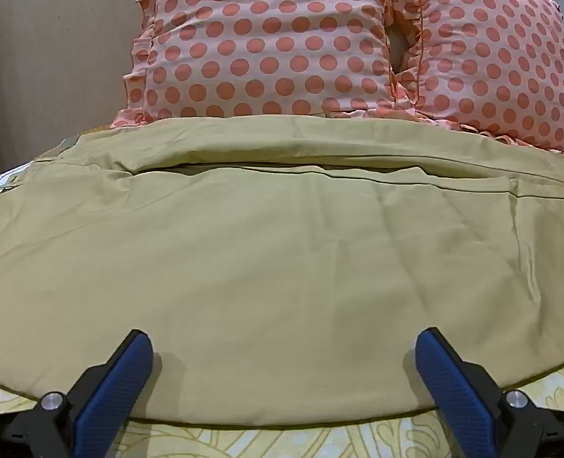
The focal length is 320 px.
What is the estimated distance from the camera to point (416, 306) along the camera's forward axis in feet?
0.414

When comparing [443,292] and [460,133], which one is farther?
[460,133]

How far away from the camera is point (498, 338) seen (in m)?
0.106

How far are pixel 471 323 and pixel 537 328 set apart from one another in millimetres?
38

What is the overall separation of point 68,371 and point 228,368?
68mm

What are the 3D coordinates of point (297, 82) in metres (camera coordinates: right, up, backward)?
(0.023, 0.221, -0.444)

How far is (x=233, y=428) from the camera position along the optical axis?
87 mm

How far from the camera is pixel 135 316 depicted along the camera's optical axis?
0.414ft

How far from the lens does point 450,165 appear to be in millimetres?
266

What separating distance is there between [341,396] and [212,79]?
468mm

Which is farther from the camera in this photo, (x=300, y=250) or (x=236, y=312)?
(x=300, y=250)

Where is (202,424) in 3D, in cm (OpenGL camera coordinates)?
(-2.7, -6.4, -8.8)

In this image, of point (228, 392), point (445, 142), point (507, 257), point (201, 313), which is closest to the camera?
point (228, 392)

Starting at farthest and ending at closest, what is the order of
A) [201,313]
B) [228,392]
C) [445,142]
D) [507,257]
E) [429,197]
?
[445,142] → [429,197] → [507,257] → [201,313] → [228,392]

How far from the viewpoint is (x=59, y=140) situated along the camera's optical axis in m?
0.607

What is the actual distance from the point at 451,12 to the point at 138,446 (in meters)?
0.657

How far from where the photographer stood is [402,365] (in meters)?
0.103

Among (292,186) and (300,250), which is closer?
(300,250)

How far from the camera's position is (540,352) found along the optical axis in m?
0.095

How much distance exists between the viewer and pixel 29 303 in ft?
0.413

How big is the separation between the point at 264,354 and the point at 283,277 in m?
0.047

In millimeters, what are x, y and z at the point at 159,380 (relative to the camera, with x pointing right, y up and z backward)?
(-45, -54, -99)

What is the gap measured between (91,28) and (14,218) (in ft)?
1.797
